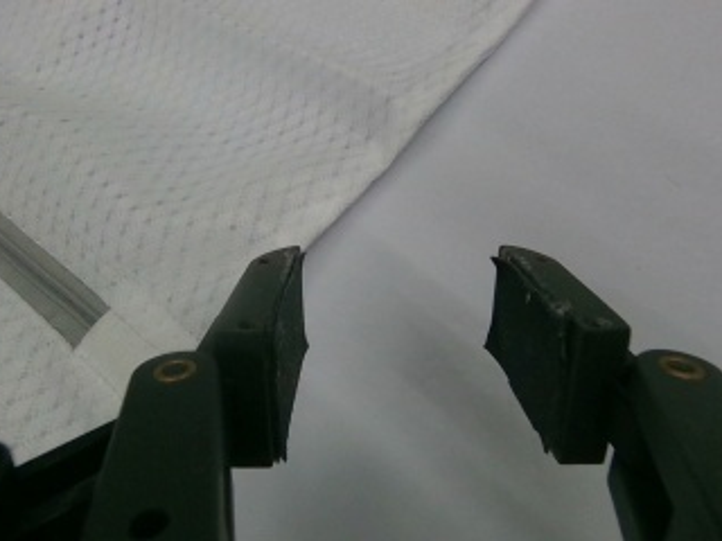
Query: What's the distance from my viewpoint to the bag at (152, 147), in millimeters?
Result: I'd say 166 mm.
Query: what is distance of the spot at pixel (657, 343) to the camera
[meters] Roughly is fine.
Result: It's 0.14 m away.
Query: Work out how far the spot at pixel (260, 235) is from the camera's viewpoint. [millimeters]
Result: Depth: 147 mm.
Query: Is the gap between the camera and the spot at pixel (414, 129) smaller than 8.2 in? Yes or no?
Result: yes
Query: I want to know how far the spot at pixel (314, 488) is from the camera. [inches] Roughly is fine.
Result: The depth is 5 in.
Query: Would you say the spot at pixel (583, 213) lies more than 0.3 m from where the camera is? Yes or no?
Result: no
